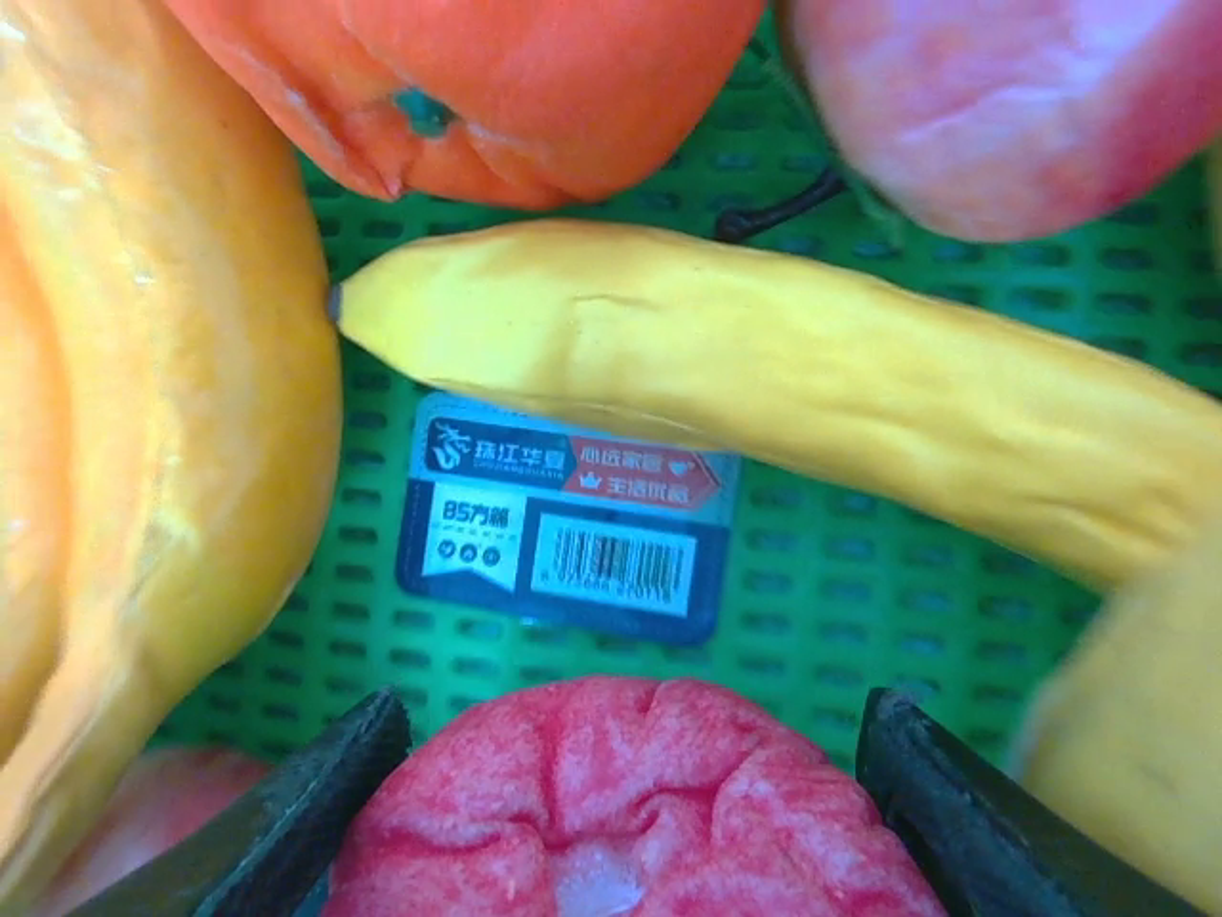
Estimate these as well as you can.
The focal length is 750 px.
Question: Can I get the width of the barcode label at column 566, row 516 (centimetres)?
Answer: 1.3 centimetres

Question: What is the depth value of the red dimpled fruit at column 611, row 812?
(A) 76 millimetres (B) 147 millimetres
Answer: A

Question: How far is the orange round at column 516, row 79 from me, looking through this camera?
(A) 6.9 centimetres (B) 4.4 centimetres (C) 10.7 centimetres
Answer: A

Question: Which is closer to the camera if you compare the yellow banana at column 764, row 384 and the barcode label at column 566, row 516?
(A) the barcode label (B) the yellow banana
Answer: B

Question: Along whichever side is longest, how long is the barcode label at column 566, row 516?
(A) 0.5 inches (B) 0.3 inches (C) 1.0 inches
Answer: C

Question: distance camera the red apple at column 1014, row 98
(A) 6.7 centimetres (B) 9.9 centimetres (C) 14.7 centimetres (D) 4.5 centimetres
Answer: A

